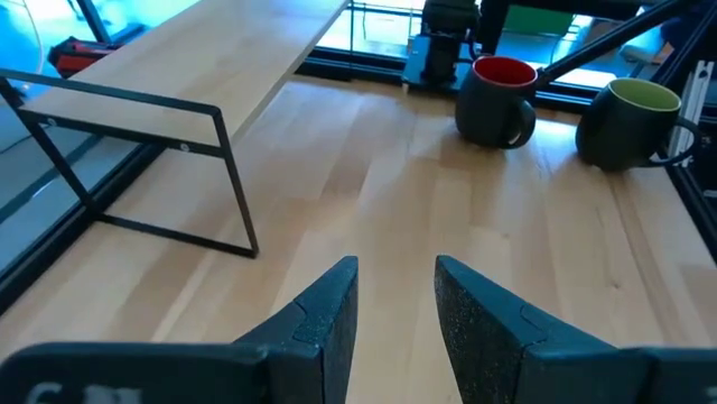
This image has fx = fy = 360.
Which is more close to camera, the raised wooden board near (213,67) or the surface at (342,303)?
surface at (342,303)

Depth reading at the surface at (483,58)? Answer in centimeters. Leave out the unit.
51.0

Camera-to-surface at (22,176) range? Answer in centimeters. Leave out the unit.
166.4

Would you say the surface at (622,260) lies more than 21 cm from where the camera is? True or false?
True.

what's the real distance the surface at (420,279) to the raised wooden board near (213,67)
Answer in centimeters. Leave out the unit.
31.4

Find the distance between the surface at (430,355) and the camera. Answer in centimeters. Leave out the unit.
33.2

